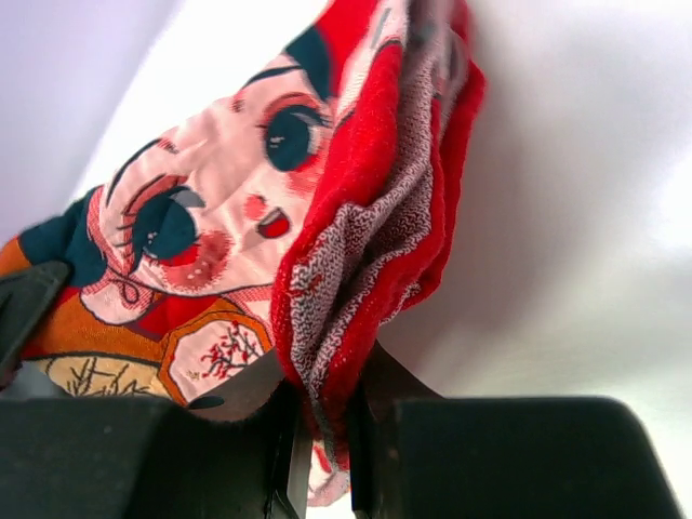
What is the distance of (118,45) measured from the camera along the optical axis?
0.501 meters

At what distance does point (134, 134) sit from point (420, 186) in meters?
0.574

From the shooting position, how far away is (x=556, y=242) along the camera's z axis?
7.48 inches

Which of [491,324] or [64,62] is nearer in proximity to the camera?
[491,324]

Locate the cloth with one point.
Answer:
[239,216]

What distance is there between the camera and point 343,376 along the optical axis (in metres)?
0.089

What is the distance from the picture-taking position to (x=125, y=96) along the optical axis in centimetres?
58.0

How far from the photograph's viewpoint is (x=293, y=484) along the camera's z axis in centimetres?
8.2

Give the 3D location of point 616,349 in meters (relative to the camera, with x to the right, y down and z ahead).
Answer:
(0.120, 0.039, 0.188)

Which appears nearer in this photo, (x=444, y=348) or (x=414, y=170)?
(x=414, y=170)

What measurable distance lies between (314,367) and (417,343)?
165 mm

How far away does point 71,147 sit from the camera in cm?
64.6

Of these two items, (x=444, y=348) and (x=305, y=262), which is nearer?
(x=305, y=262)

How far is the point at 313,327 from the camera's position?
9.2cm

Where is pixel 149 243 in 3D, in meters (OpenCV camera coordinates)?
(-0.133, -0.013, 0.286)

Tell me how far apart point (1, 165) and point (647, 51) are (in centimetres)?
80.4

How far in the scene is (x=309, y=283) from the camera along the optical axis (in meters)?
0.089

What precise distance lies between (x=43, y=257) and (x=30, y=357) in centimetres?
7.1
